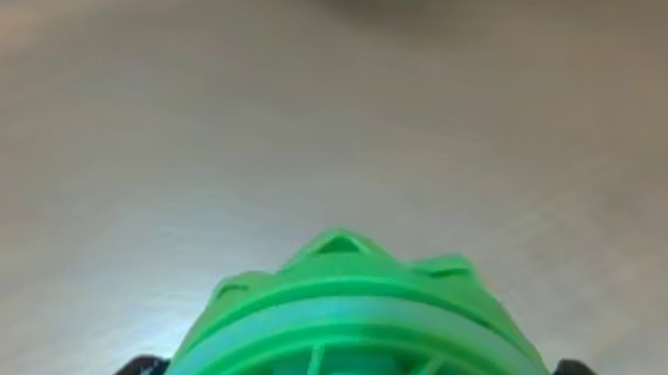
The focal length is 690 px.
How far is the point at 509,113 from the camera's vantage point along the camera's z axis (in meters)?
0.21

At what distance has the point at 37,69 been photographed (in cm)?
20.6

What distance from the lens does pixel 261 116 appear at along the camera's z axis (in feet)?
0.68

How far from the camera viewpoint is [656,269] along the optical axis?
21.7cm

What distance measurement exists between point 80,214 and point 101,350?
4.4 centimetres

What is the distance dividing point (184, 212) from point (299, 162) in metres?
0.04

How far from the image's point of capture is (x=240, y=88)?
8.15 inches

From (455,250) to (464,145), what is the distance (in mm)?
33

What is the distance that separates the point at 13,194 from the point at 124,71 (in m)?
0.05

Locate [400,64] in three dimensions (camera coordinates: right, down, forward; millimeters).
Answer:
(20, -37, 206)

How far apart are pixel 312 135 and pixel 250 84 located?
24 mm

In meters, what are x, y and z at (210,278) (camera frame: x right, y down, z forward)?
(-0.038, 0.028, 0.218)

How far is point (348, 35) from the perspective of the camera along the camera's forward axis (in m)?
0.20

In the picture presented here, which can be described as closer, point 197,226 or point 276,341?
point 276,341

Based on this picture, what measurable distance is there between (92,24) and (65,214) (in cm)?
5.8

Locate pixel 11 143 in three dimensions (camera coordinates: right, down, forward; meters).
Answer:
(-0.097, -0.013, 0.210)

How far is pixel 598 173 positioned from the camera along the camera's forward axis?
0.694 feet

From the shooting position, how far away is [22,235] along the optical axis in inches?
8.47

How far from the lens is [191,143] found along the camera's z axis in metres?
0.21

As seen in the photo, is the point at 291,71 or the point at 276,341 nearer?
the point at 276,341
